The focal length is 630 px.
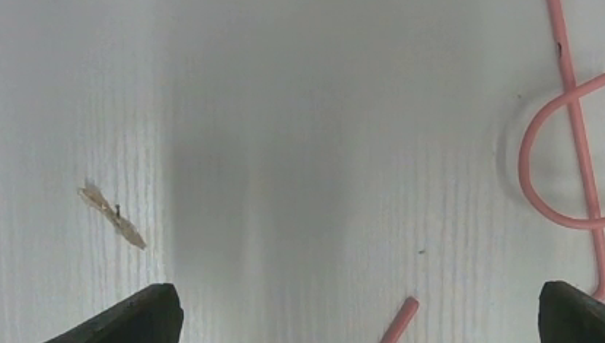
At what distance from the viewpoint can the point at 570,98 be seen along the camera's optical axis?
242 millimetres

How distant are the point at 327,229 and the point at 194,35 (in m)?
0.085

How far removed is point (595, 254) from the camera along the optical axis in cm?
24.9

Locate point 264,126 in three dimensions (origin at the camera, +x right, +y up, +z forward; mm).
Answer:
(-13, 16, 236)

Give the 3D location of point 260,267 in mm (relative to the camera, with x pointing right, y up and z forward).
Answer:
(-16, -37, 240)

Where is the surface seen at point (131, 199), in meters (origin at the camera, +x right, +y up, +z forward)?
(-0.061, -0.010, 0.235)

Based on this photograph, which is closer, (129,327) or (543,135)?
(129,327)

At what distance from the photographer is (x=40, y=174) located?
0.232 meters

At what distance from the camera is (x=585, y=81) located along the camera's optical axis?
243 millimetres

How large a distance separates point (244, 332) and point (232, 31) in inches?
4.40

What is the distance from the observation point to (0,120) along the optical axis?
0.755 ft

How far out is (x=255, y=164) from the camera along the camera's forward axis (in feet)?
0.778

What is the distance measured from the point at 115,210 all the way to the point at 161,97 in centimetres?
4.4

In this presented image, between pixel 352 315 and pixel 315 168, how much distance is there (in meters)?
0.060

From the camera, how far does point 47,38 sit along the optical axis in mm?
229

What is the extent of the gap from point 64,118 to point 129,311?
128 millimetres

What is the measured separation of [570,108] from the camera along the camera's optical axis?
24.3 cm

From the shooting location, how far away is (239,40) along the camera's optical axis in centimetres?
23.4

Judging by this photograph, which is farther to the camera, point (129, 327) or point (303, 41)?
point (303, 41)

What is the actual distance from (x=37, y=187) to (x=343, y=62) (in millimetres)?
118

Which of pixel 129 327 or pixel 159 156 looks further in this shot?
pixel 159 156
